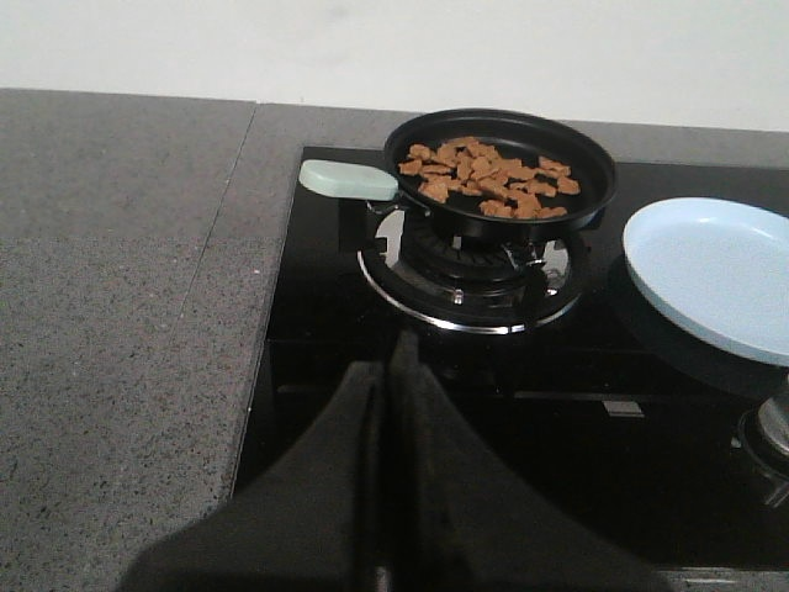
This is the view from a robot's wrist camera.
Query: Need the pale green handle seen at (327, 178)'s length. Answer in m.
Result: I make the pale green handle seen at (327, 178) about 0.061 metres.
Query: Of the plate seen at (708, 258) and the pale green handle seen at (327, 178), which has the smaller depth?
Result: The pale green handle, by the look of it.
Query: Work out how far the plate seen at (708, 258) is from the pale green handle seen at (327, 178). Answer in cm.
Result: Around 33.5 centimetres, point to point.
